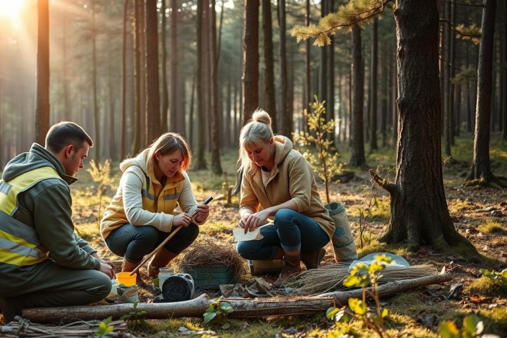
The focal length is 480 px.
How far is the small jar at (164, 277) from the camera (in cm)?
488.5
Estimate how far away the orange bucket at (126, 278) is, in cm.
471.5
